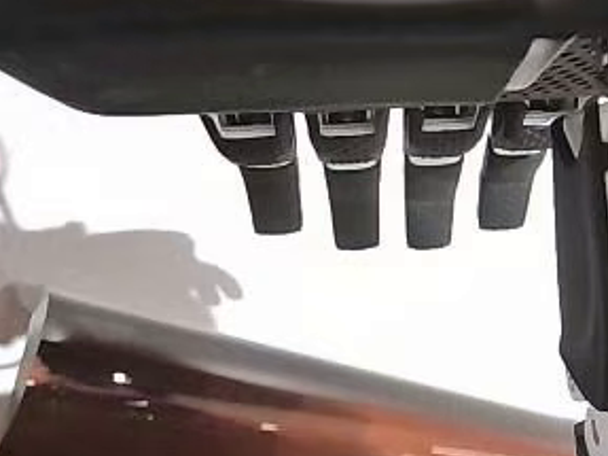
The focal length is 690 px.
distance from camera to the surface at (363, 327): 53 cm
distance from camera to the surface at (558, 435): 27 cm
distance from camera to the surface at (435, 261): 57 cm
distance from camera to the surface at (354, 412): 24 cm
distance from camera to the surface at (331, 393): 24 cm
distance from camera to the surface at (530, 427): 27 cm
